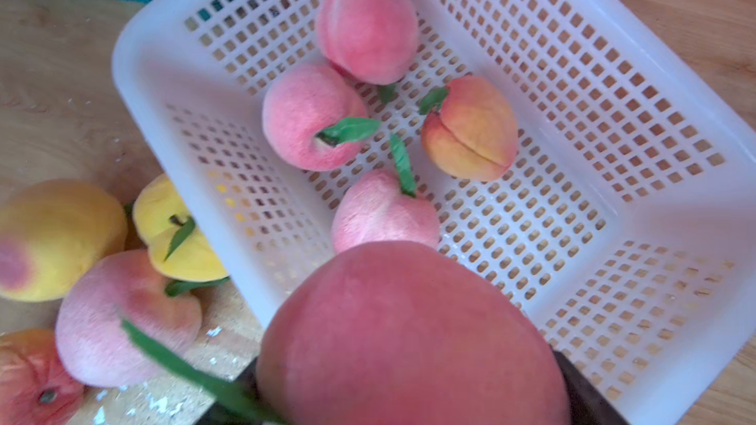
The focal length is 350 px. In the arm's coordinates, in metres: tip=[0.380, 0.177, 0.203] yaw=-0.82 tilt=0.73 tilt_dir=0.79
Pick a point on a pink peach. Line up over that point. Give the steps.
Pink peach: at (405, 354)
Where the gripper would land: (411, 373)
Gap right in the picture ≈ 0.000 m
Gap up in the picture ≈ 0.010 m
Picture right, in the arm's axes = (cos(yaw), sin(yaw)) = (cos(-0.82), sin(-0.82)) = (0.682, -0.731)
Picture up, in the arm's axes = (-sin(yaw), cos(yaw)) = (0.731, 0.682)
Move = gap right × picture right + gap up × picture up = 0.000 × (0.682, -0.731) + 0.010 × (0.731, 0.682) = (0.007, 0.007) m
Target = tip + move = (0.380, 0.177) + (0.007, 0.007) = (0.387, 0.184) m
Length of the move = √(0.007² + 0.007²) = 0.010 m
Lined up before the move (within 0.02 m)? 0.010 < 0.02, so yes
